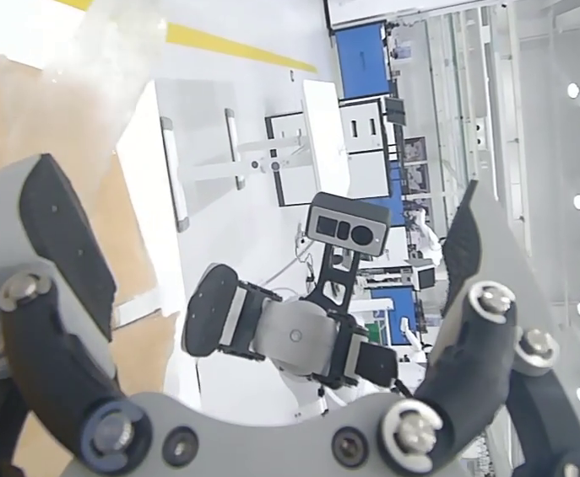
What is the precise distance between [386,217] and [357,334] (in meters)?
0.10

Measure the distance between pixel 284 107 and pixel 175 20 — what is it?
1810 millimetres

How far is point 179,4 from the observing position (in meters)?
1.81

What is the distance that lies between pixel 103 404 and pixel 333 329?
239mm

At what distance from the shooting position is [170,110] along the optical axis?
1747 millimetres

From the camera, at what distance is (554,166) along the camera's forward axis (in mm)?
5963

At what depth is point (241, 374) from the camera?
8.015ft

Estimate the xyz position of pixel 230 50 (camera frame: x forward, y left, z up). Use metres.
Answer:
(2.434, 0.377, 1.217)

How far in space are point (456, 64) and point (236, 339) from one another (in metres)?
6.92

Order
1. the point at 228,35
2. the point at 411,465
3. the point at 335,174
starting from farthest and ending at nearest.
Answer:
the point at 228,35
the point at 335,174
the point at 411,465

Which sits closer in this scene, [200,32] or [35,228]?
[35,228]

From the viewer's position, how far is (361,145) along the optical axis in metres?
2.95

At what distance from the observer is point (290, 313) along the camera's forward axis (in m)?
0.30

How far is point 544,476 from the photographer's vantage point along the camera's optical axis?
7.4cm

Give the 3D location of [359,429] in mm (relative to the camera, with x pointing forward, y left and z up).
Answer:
(69, -11, -30)

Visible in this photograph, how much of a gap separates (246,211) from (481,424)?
252.5cm

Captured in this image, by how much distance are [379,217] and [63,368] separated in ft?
0.93

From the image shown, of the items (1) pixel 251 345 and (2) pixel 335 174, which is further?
(2) pixel 335 174

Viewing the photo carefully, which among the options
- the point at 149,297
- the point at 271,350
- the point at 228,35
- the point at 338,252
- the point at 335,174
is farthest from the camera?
the point at 228,35

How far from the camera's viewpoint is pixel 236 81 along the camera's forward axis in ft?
8.31

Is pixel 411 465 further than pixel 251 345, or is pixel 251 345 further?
pixel 251 345

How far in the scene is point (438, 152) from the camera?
6.62 metres

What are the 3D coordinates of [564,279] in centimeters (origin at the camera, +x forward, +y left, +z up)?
(638.2, -412.5, -60.8)
